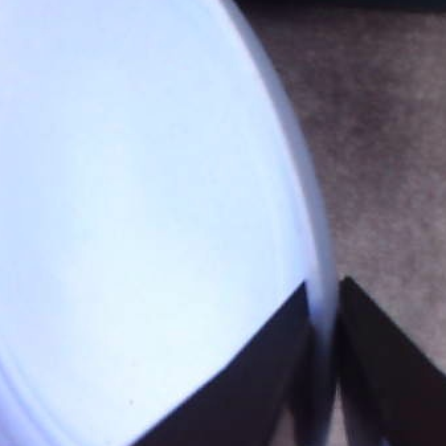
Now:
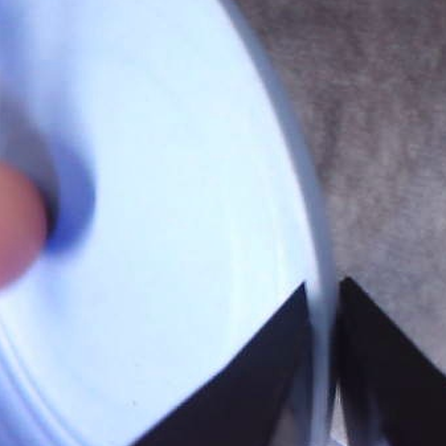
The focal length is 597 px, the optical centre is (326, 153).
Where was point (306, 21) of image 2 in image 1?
hidden
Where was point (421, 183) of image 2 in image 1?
hidden
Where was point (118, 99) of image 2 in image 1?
out of view
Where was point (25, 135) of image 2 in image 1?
out of view
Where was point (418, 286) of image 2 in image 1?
hidden
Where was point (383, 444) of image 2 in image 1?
on the gripper
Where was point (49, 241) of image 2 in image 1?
out of view
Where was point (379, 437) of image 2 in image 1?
on the gripper
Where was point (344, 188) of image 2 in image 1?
hidden
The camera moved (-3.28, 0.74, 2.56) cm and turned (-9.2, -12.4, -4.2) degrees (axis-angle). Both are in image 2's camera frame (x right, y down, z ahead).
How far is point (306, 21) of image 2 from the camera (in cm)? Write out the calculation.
Match in image 1: hidden, so can't triangulate
Estimated depth ≈ 21.7 cm
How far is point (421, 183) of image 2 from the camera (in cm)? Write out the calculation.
Match in image 1: hidden, so can't triangulate
Estimated depth ≈ 19.5 cm
